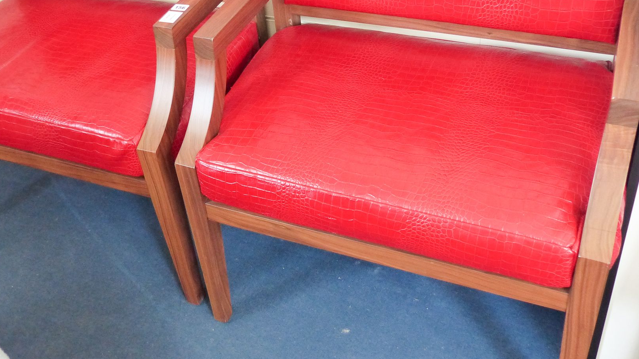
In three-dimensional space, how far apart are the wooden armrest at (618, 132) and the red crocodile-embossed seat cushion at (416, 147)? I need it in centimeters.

31.6 centimeters

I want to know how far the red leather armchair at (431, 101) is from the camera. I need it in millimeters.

1855 millimeters

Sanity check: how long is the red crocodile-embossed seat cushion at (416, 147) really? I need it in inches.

24.1 inches

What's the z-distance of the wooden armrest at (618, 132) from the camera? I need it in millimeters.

1623 millimeters

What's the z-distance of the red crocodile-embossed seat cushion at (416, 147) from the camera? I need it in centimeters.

176.5 centimeters

